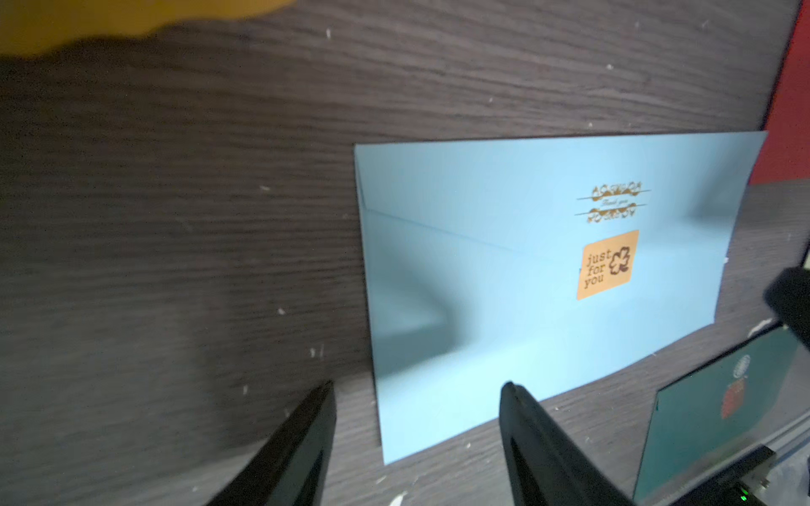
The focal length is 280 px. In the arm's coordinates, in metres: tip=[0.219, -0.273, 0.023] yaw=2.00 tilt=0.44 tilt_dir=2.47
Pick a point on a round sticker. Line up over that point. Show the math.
Round sticker: at (741, 367)
Where the gripper would land: (400, 383)
Offset right in the image ~ 0.292 m
Offset up in the image ~ -0.079 m (measured parallel to the ground, though from here the point appears above the landing spot)
Image right, in the arm's axes = (cos(yaw), sin(yaw)) = (cos(2.00), sin(2.00)) = (-0.416, 0.909)
Image up, in the arm's axes = (-sin(yaw), cos(yaw)) = (-0.909, -0.416)
Move = offset right * image right + offset up * image up = 0.292 * (-0.416, 0.909) + (-0.079) * (-0.909, -0.416) = (-0.050, 0.298) m
New position = tip + move = (0.219, -0.273) + (-0.050, 0.298) = (0.169, 0.025) m
Distance to move = sqrt((-0.050)**2 + 0.298**2) = 0.302 m
Already lined up (within 0.02 m)? 0.302 >= 0.02, so no
